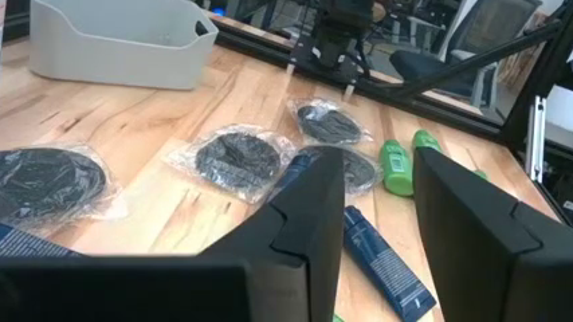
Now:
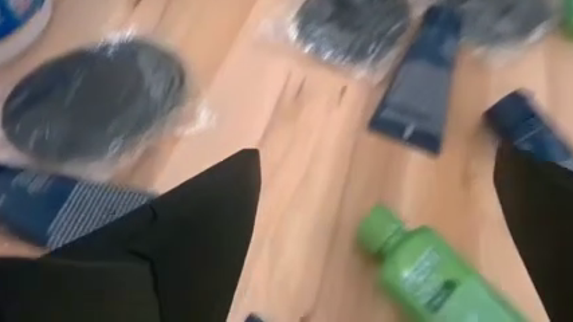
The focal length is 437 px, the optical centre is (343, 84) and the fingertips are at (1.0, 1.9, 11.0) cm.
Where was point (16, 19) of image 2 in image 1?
out of view
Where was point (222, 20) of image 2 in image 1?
[136, 150]
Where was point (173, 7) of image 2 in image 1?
[97, 137]
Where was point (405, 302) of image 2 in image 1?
out of view
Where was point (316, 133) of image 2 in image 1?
[206, 229]
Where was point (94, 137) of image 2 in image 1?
[25, 206]
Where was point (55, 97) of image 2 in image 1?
out of view
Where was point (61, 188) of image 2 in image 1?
out of view
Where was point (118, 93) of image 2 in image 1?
[52, 178]
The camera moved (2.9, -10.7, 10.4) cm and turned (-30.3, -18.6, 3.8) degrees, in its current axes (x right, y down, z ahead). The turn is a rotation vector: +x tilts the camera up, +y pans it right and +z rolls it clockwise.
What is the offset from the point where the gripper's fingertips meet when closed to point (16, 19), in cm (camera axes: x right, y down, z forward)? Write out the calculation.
Match in image 1: out of view, so can't triangulate
Depth ≈ 25.7 cm
Right of the camera ≈ -19.5 cm
Down from the camera ≈ -3.9 cm
Offset = (right, down, depth) − fingertips = (-19.5, -3.9, 25.7) − (1.0, 1.9, 11.0) = (-20.5, -5.8, 14.7) cm
Between the fingers? no
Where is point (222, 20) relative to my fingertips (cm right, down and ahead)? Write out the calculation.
Match in image 1: (136, 150)
Lens distortion: small
Without the rotation = (136, 150) rotated by (30.3, 18.6, -3.8) degrees = (284, -78)
Disparity in y = -78 − 20 = -98 px
Pixels from centre = -78 − 84 = -162 px
Depth = (focal length × move down − pixels from centre × move ahead) ÷ disparity = (437 × (-10.7) − (-162) × 10.4) ÷ (-98) = (-4675.9 − (-1684.8)) ÷ (-98) = -2991.1 ÷ (-98) = 30.5 cm
Right of the camera = (x − centre x) × depth ÷ focal length = (222 − 343) × 30.5 ÷ 437 = -8.4 cm
Down from the camera = (y − centre y) × depth ÷ focal length = (20 − 84) × 30.5 ÷ 437 = -4.5 cm
Offset = (right, down, depth) − fingertips = (-8.4, -4.5, 30.5) − (1.0, 1.9, 11.0) = (-9.4, -6.4, 19.5) cm
Between the fingers? no
